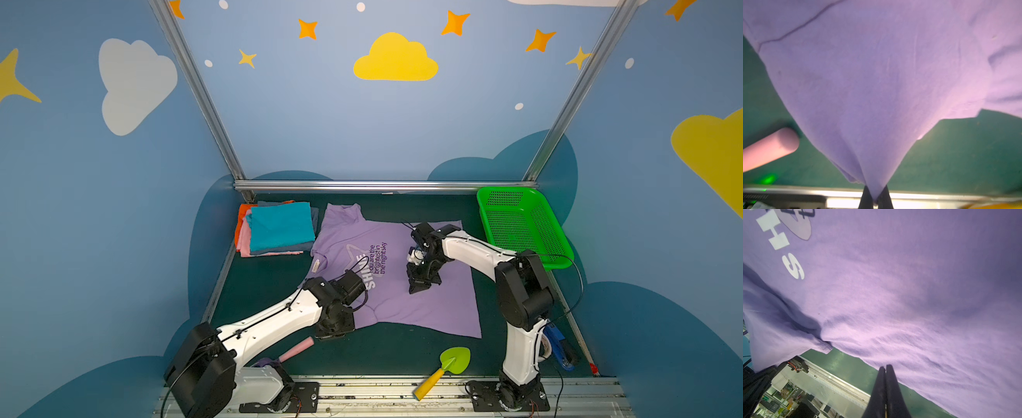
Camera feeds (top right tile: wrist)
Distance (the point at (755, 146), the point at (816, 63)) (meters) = 0.11
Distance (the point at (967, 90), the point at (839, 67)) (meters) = 0.13
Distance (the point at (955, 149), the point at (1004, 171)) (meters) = 0.12
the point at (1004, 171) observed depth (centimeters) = 21
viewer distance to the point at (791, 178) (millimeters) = 158
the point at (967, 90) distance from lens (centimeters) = 12
